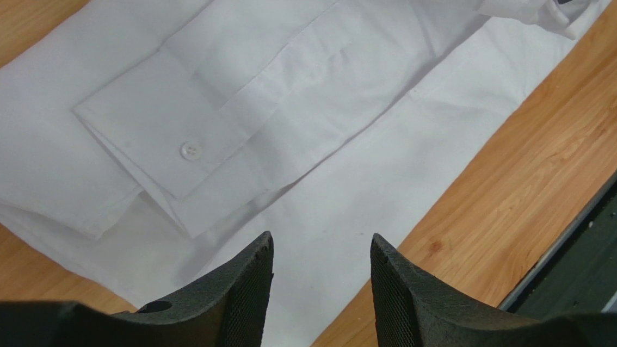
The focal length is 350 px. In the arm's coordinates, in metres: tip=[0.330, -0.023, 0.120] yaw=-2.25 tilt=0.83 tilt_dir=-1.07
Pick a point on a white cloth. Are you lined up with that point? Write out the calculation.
White cloth: at (79, 167)
Spot straight below the gripper: (261, 206)
Offset right in the picture ≈ -0.109 m
Offset up in the picture ≈ 0.029 m
Picture right, in the arm's axes = (cos(yaw), sin(yaw)) = (cos(-2.25), sin(-2.25)) = (-0.628, -0.778)
Picture up, in the arm's axes = (-sin(yaw), cos(yaw)) = (0.778, -0.628)
Move = offset right · picture right + offset up · picture up = -0.109 · (-0.628, -0.778) + 0.029 · (0.778, -0.628) = (0.091, 0.067) m
Target = tip + move = (0.330, -0.023) + (0.091, 0.067) = (0.421, 0.044) m
Distance to move = √(0.091² + 0.067²) = 0.113 m
Lined up (within 0.02 m)? 0.113 ≥ 0.02, so no
